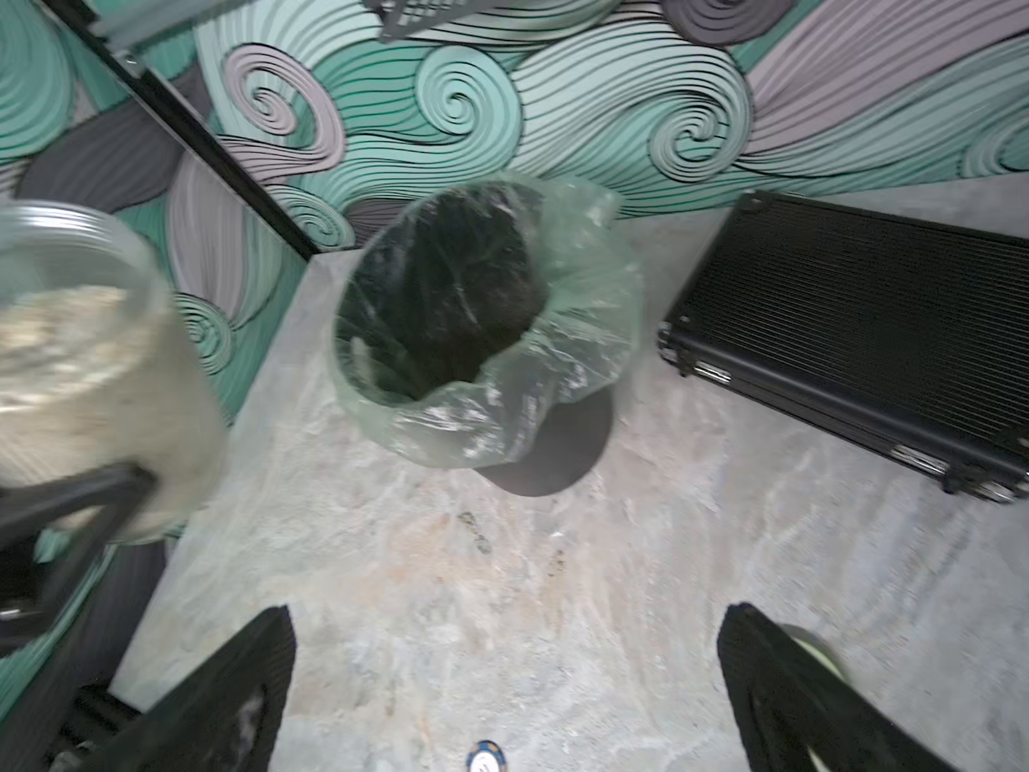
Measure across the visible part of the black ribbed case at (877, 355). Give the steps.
Actual size ~ 22.5 cm
Edges: (861, 446), (903, 217)
Size in pixels = sqrt((903 - 861)**2 + (446 - 217)**2) = 233 px
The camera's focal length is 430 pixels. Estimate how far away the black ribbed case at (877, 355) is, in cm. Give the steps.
Distance from the camera = focal length * actual size / size in pixels = 430 * 22.5 / 233 = 41.5 cm
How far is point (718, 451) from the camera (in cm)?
44.3
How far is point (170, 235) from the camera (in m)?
0.688
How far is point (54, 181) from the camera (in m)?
0.565
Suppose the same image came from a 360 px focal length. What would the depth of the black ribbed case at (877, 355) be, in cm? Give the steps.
Distance from the camera = focal length * actual size / size in pixels = 360 * 22.5 / 233 = 34.8 cm
